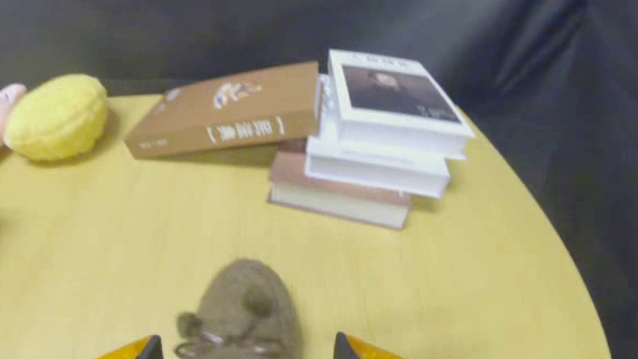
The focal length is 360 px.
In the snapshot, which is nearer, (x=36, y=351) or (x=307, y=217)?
(x=36, y=351)

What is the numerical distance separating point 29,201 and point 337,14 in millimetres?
657

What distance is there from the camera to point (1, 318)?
0.231 metres

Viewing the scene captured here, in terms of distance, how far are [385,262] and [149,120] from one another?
39.3 cm

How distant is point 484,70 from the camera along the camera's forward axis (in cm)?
71.2

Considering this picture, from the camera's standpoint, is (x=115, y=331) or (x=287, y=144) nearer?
(x=115, y=331)

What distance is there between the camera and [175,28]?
0.636m

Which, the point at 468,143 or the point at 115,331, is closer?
the point at 115,331

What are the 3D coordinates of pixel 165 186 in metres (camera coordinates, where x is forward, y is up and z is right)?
(0.415, -0.008, -0.190)

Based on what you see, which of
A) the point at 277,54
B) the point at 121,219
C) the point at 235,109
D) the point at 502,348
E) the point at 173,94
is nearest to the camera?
the point at 502,348

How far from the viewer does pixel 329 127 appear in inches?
16.86

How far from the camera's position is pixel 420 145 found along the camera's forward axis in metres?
0.400

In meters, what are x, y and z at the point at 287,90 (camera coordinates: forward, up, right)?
(0.445, 0.131, -0.037)

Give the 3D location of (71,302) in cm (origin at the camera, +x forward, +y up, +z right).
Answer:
(27.0, -13.9, -24.1)

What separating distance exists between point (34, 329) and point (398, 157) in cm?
44.0

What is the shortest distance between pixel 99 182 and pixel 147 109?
0.733ft

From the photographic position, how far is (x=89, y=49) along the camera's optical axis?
621 millimetres

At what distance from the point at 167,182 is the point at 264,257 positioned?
0.176 meters

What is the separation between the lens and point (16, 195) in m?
0.366

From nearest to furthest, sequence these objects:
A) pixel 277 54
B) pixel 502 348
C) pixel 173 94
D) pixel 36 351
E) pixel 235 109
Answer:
pixel 36 351 < pixel 502 348 < pixel 235 109 < pixel 173 94 < pixel 277 54

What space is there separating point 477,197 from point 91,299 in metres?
0.498

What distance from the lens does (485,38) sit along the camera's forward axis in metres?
0.659

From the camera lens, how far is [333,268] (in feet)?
1.159
